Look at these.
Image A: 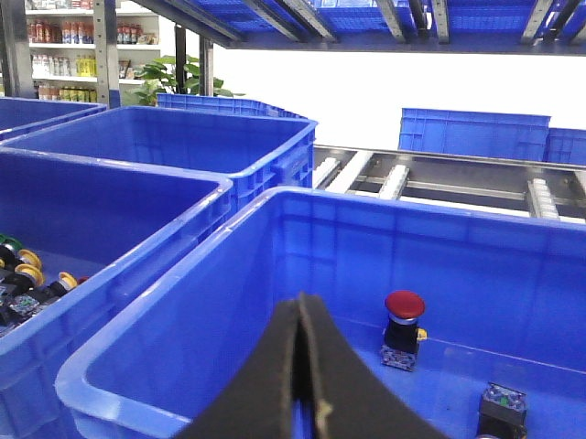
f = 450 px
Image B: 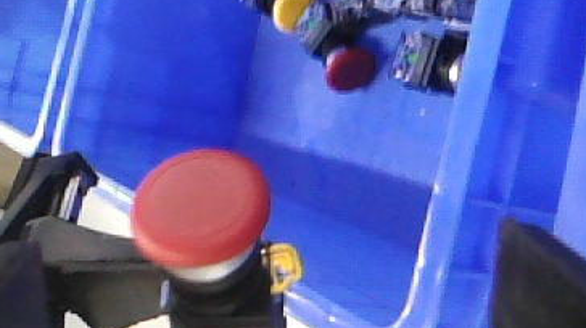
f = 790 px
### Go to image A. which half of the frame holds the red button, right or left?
right

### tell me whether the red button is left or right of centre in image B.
left

